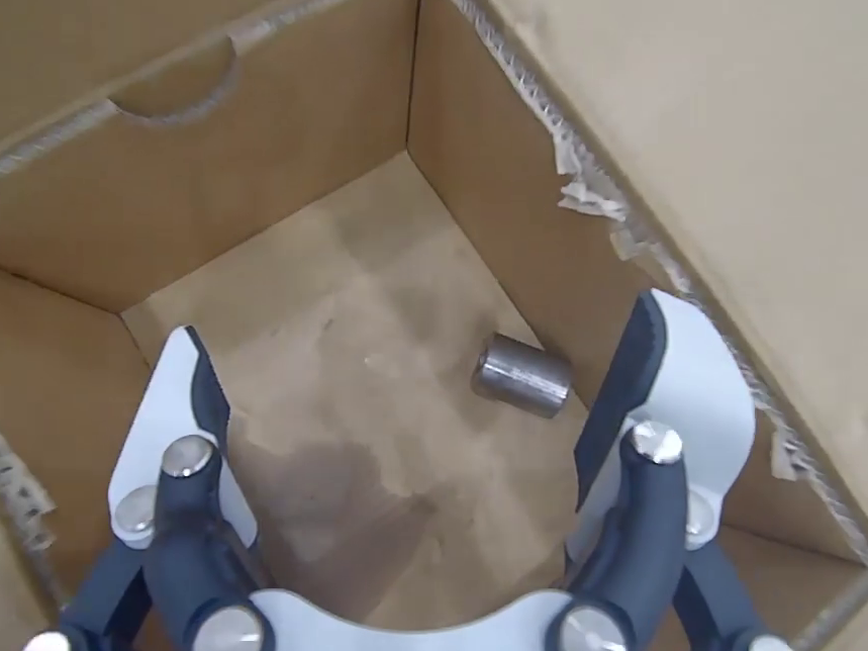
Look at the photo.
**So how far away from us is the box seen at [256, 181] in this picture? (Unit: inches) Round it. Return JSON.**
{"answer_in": 11}

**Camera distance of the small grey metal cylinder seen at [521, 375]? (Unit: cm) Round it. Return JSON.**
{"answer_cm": 29}

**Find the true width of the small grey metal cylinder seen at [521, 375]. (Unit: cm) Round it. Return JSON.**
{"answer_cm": 4}

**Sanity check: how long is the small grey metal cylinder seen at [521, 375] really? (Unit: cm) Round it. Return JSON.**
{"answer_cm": 6}

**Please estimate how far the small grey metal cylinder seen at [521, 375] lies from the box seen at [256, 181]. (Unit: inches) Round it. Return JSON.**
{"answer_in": 7}

